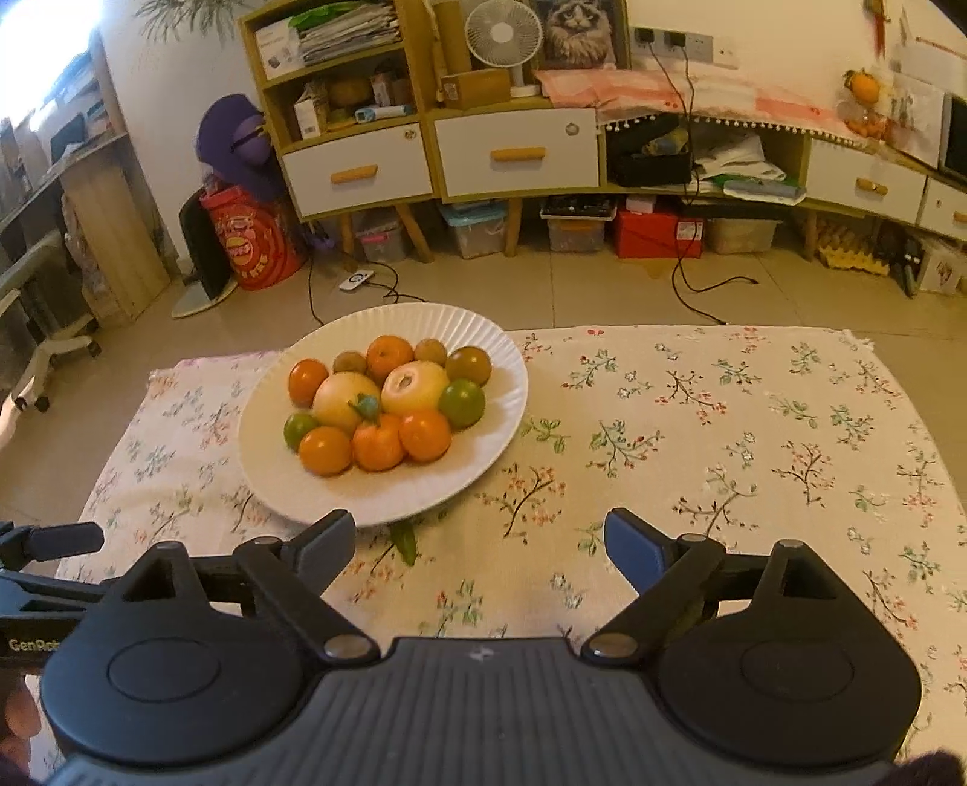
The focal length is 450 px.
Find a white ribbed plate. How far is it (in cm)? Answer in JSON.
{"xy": [378, 497], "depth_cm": 25.9}
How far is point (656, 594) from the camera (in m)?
0.070
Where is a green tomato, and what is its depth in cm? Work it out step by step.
Position in the image: (461, 402)
Opposite edges: (449, 385), (477, 421)
Size in the image = sqrt((477 - 449)^2 + (421 - 385)^2) = 46 px
Physical size: about 2.9 cm
Depth = focal length * physical size / size in the image = 450 * 2.9 / 46 = 28.4 cm
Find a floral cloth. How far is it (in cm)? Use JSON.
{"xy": [750, 438], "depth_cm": 27.4}
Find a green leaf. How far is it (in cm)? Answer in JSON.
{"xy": [401, 533], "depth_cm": 26.8}
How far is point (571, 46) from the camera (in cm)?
86.1
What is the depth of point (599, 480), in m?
0.273
